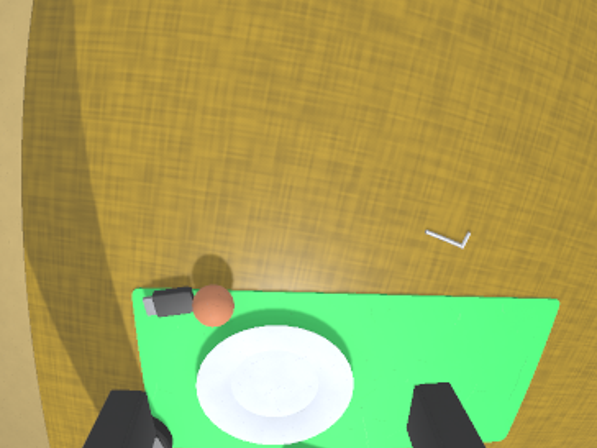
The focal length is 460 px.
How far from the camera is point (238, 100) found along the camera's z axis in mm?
384

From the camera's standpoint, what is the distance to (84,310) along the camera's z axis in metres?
0.44

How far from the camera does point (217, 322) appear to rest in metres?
0.41

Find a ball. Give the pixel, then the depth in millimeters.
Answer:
[214,306], 406 millimeters

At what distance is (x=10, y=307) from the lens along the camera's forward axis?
1.44 metres

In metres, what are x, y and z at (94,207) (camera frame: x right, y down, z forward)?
(-0.190, -0.019, 0.406)

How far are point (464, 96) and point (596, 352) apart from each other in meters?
0.39

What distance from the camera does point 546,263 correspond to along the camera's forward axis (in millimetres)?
459

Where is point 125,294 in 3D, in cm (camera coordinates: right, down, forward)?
(-17.3, 6.8, 43.9)

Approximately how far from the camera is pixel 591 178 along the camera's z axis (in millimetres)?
428

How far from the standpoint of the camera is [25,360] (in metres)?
1.52

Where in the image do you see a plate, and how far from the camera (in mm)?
[274,384], 482 mm

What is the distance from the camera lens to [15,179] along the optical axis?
129.2 centimetres

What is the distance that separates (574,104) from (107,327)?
53.1 cm

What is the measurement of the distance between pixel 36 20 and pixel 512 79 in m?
0.43

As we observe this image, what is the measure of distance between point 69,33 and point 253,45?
161 millimetres

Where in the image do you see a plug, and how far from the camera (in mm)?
(169, 302), 430 mm

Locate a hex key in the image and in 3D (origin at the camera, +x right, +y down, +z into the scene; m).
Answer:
(448, 238), at (0.147, 0.012, 0.439)
